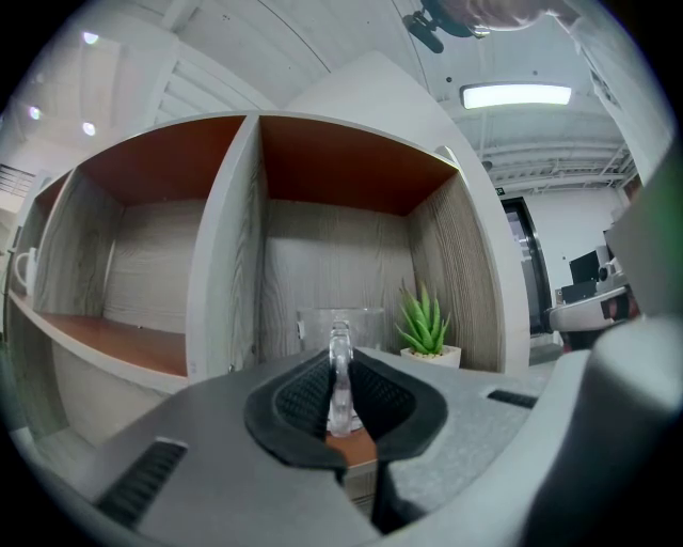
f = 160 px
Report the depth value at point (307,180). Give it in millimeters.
Estimated at 197 millimeters.
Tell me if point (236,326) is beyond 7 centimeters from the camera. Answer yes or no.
yes
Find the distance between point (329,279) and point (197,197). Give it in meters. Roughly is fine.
I get 0.24 meters.
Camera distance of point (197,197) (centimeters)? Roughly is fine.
Depth: 18 centimeters.
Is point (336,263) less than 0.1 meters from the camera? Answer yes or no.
no
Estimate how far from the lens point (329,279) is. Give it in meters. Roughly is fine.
Maybe 0.23 meters.
